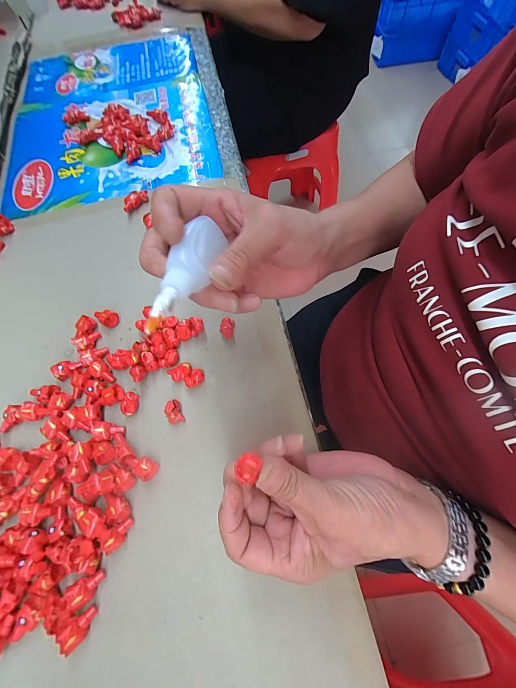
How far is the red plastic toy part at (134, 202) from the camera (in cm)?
36.1
